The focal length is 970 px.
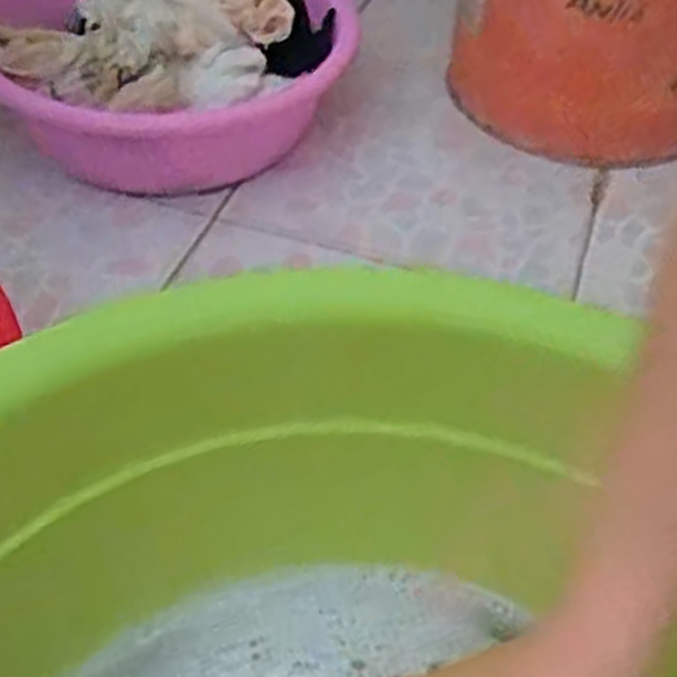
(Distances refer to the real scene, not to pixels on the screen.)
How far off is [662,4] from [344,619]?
568 millimetres

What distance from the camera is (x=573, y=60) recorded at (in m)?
0.90

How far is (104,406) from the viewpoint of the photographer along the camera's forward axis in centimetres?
42.2

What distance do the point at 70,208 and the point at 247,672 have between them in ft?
1.42

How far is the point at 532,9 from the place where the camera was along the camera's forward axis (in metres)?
0.86

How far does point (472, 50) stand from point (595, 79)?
0.13 m

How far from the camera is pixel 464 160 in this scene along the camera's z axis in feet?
2.94

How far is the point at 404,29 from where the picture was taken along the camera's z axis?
1.24 meters

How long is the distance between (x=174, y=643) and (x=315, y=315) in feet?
0.59

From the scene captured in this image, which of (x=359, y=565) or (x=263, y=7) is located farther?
(x=263, y=7)

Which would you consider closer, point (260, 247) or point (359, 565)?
point (359, 565)

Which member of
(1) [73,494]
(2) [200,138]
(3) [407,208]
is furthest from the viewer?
(3) [407,208]

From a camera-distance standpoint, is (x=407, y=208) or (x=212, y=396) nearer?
(x=212, y=396)

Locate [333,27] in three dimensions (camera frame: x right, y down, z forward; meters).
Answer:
(-0.005, -0.270, 0.834)

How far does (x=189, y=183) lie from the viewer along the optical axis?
794 millimetres

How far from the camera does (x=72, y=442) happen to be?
41.8cm

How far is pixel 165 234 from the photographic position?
2.570 ft

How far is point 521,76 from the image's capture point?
89.6cm

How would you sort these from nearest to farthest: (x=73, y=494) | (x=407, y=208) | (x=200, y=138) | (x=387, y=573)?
(x=73, y=494)
(x=387, y=573)
(x=200, y=138)
(x=407, y=208)

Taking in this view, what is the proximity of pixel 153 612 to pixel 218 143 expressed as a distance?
0.41m

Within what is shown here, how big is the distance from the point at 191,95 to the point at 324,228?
0.504 feet

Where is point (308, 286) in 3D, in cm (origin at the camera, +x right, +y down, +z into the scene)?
(-1.4, -2.5, 45.6)

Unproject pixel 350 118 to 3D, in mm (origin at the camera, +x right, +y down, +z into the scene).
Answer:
(11, -206, 902)
